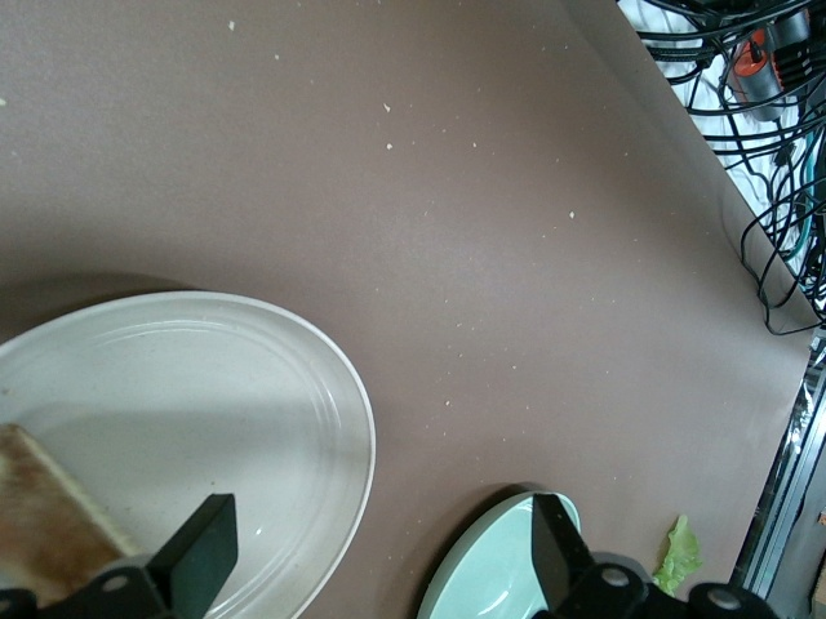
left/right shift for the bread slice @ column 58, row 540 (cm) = left: 11
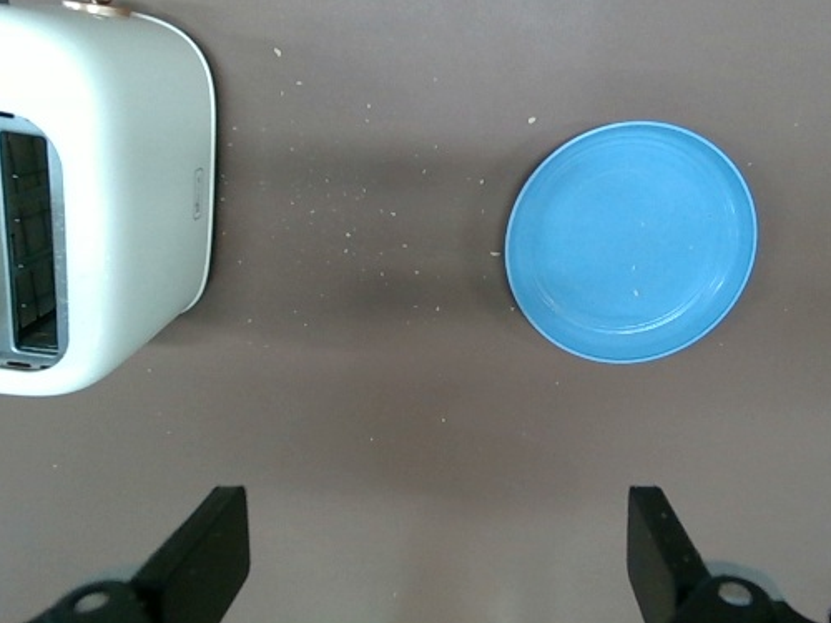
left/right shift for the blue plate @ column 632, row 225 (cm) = right: 13
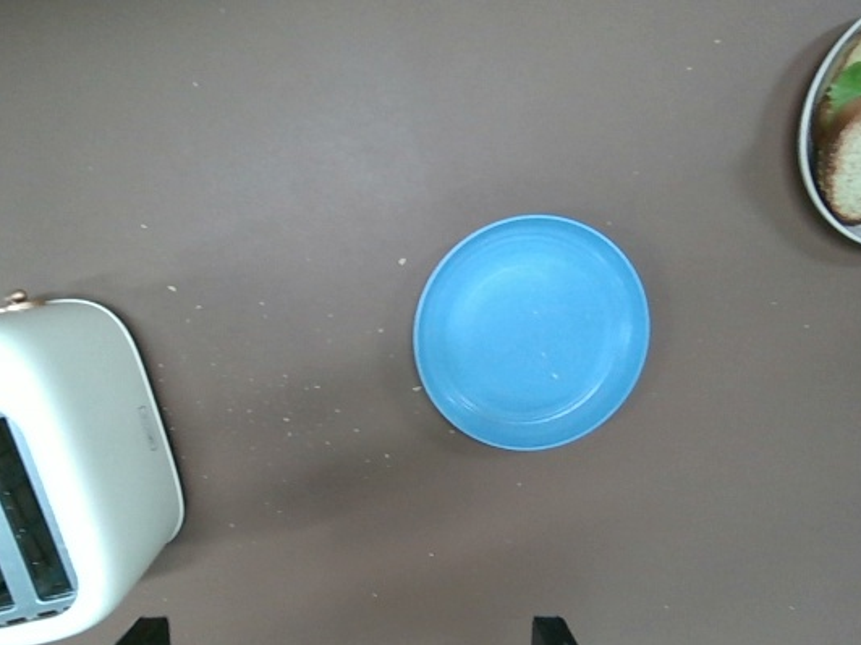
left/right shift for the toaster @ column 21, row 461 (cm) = left: 24
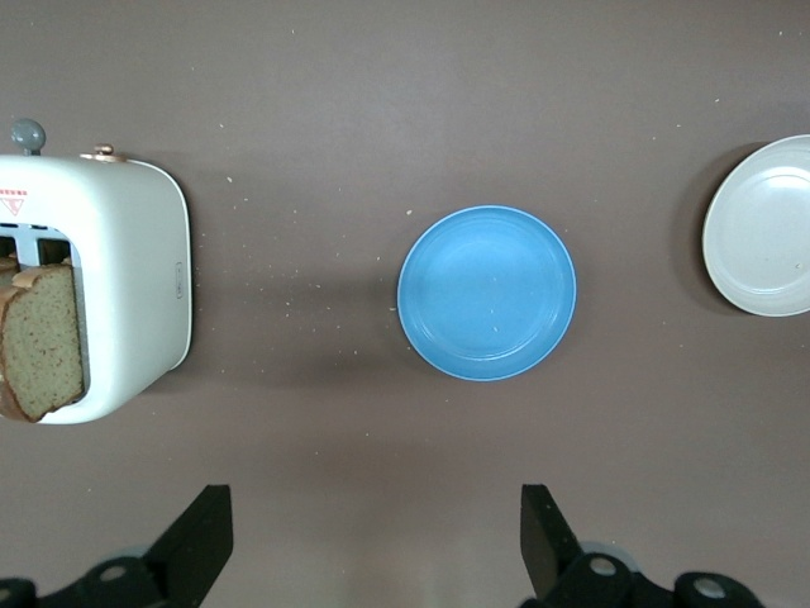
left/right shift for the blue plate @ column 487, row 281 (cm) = right: 10
